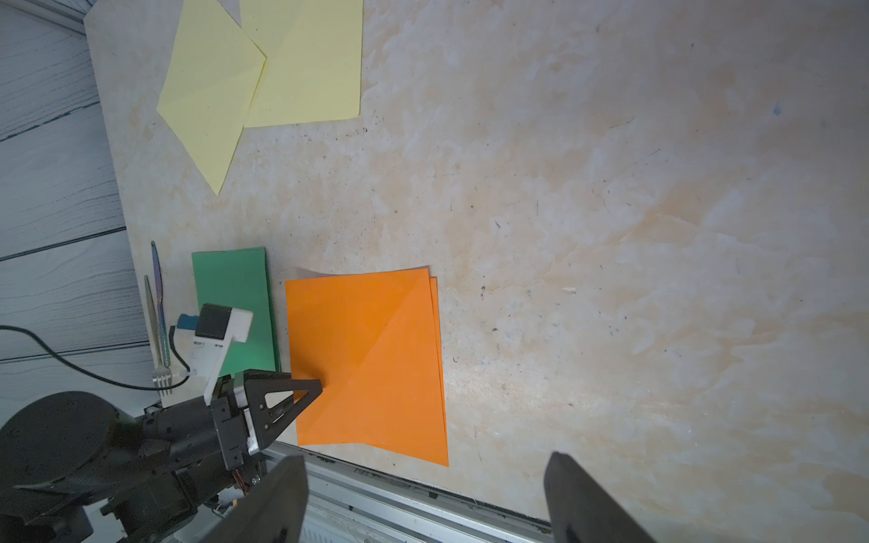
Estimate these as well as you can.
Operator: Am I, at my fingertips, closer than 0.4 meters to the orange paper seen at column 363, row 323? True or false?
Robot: True
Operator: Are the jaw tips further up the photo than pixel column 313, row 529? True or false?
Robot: True
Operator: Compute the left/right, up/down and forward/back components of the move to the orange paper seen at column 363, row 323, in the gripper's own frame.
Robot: 0.077 meters left, 0.104 meters down and 0.232 meters forward
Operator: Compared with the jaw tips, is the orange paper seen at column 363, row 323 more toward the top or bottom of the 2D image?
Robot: Top
